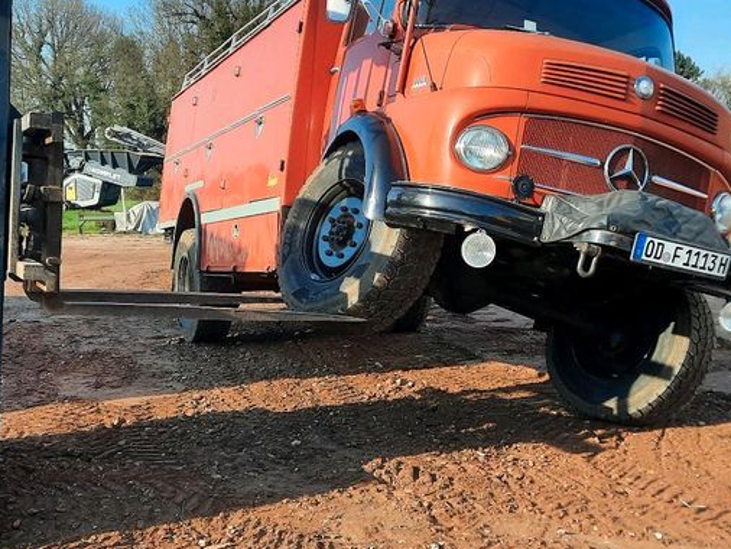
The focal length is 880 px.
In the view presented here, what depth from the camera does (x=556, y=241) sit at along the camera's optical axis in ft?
13.9

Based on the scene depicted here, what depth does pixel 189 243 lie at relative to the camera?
911cm

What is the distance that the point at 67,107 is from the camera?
129 feet

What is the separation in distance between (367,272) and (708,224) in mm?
1778

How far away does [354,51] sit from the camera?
608cm

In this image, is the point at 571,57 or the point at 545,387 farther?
the point at 545,387

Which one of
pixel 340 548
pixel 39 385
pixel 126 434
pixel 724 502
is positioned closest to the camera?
pixel 340 548

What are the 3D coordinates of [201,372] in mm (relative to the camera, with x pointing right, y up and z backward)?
(-1347, -808, -7278)

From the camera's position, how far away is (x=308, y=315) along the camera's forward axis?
4.86m

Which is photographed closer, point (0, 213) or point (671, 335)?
point (0, 213)

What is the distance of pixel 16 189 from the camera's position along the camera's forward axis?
402cm

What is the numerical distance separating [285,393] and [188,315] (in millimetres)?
2096

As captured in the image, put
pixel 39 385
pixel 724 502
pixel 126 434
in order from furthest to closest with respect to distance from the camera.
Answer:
pixel 39 385 > pixel 126 434 > pixel 724 502

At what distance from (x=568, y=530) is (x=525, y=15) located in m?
3.02

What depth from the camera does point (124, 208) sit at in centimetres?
3240

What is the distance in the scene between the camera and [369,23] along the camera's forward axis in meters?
6.13

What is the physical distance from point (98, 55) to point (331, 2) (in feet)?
118

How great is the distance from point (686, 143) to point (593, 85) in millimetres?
704

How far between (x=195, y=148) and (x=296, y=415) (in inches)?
186

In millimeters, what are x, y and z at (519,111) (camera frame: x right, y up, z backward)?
(795, 836, -4511)

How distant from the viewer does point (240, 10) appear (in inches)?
1414

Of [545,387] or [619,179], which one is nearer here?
[619,179]

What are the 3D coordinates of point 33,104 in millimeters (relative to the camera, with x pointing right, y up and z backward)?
(-14293, 7315, -38827)
